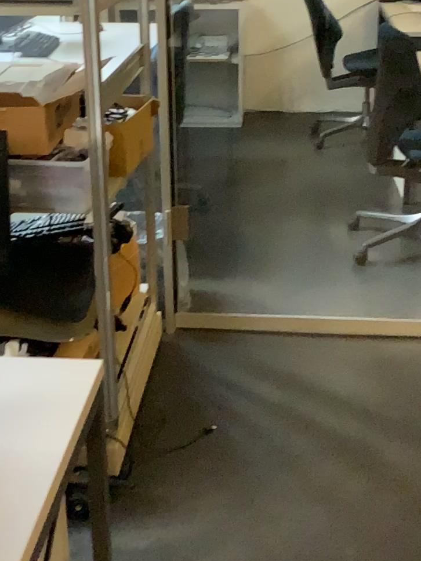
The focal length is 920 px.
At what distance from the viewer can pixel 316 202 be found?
437 cm

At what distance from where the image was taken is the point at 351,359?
10.1 ft

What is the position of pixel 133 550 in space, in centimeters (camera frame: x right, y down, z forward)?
(-18, 63, 223)

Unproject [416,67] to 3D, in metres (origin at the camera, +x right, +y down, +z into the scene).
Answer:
(0.74, -0.77, 3.29)

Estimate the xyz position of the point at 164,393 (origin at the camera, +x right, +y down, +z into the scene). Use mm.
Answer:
(-142, 345, 2888)

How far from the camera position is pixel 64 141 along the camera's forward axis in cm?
239

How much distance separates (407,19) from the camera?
10.8ft

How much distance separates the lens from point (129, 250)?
2979 mm

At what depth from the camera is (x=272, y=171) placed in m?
4.90

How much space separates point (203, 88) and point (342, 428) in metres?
1.13

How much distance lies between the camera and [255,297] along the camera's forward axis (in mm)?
3398

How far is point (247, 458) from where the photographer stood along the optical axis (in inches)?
101

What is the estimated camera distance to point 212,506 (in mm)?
2382
